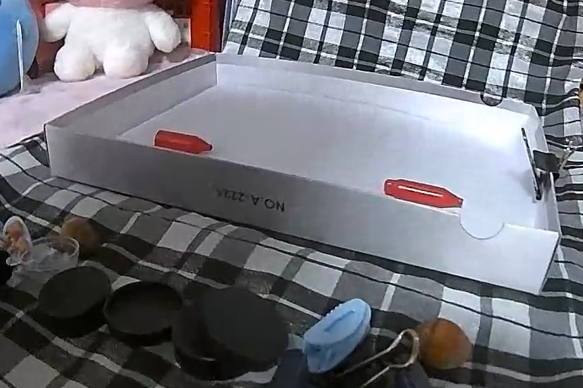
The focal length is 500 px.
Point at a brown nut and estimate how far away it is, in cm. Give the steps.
Position in the image: (442, 343)
Opposite edges: (441, 318), (447, 370)
Apparent size = √((447 − 441)² + (370 − 318)²) = 52 px
True size ≈ 2.0 cm
Distance from the camera = focal length × true size ÷ apparent size = 500 × 2.0 ÷ 52 = 19.2 cm
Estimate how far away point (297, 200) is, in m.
0.241
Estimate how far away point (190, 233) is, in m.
0.242
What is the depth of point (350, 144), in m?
0.359
